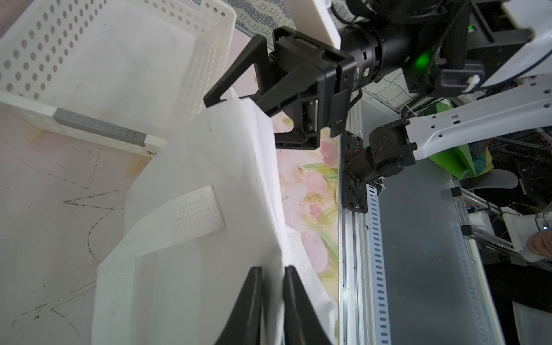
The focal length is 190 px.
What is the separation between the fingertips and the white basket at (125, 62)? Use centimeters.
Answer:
39.6 cm
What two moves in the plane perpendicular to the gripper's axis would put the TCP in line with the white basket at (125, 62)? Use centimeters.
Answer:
24.4 cm left and 8.9 cm up
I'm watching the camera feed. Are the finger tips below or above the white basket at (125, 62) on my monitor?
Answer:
below
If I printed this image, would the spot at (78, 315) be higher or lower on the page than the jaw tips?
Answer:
lower
